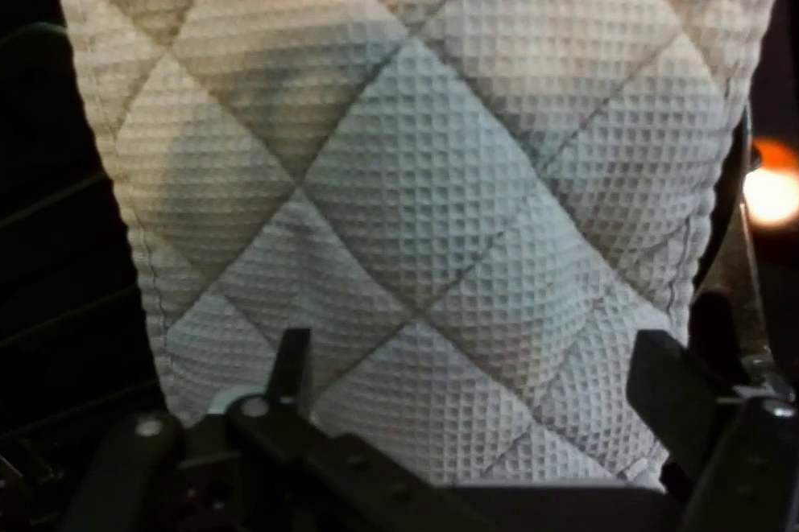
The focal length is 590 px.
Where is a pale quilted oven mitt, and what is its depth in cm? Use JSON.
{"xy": [414, 210], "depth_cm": 15.4}
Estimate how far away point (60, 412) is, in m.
0.320
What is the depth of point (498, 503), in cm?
9.2
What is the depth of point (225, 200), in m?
0.169
